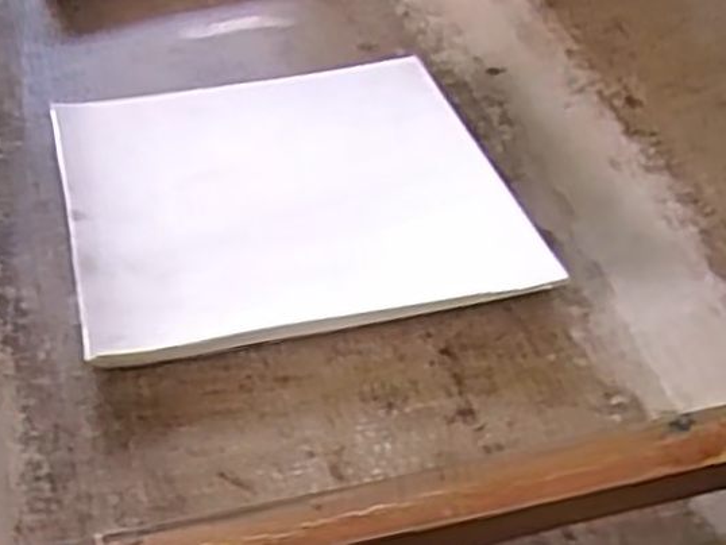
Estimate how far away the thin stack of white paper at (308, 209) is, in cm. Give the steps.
Edge pixels: (81, 340), (567, 273)
Actual size ~ 30.2 cm
Size in the image = sqrt((567 - 81)**2 + (340 - 273)**2) = 491 px
Focal length ~ 900 px
Distance from the camera = focal length * actual size / size in the image = 900 * 30.2 / 491 = 55.4 cm
